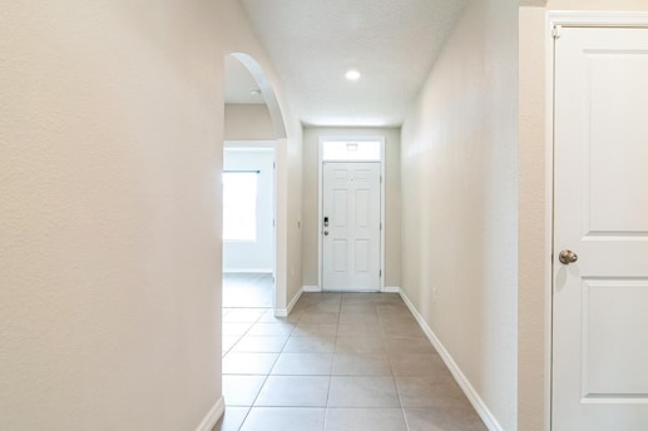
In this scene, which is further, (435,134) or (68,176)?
(435,134)

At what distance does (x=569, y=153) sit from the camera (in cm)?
153

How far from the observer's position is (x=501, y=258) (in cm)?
163

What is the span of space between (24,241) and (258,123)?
3.82m

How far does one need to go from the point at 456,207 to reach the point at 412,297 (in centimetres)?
201

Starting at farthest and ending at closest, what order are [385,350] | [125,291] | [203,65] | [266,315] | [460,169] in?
[266,315]
[385,350]
[460,169]
[203,65]
[125,291]

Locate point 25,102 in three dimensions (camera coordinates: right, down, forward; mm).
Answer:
(-654, -251, 826)

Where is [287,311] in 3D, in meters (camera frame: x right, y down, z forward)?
(-0.40, 1.09, 4.01)

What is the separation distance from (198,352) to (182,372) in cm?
16

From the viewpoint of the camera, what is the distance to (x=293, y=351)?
290cm

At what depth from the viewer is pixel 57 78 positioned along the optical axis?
0.90 meters

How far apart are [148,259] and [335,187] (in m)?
4.08

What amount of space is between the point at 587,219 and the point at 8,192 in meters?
2.03

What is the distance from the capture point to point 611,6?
1.53 m

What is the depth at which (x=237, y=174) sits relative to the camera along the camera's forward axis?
288 inches

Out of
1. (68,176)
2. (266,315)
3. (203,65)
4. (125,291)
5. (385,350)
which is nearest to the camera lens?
(68,176)

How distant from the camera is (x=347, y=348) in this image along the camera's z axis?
293 centimetres

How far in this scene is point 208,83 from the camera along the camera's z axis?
1791 millimetres

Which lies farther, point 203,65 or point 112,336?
point 203,65

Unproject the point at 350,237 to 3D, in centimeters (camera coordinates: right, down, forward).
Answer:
(42, 33, 525)

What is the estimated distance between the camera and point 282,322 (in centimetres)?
372

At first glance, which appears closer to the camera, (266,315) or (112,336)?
(112,336)

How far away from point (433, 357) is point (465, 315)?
0.74 meters
